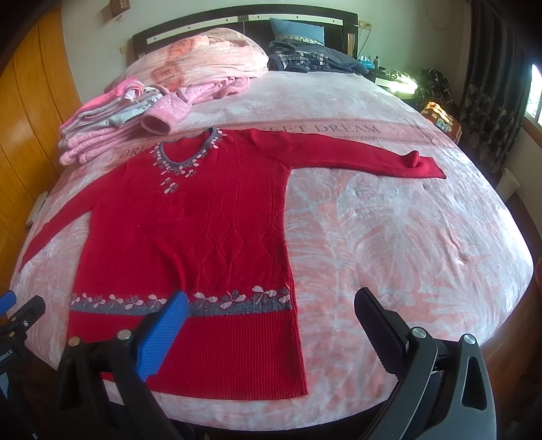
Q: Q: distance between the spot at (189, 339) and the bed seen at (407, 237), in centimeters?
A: Close to 36.0 centimeters.
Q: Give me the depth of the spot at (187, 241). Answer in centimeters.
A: It's roughly 30.1 centimeters from the lens.
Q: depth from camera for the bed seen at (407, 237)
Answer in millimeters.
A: 295 millimeters.
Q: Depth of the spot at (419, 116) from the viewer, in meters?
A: Estimated at 0.663 meters.
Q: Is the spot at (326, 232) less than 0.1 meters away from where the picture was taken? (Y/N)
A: N.
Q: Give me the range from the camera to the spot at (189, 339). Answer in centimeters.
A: Close to 21.7 centimeters.
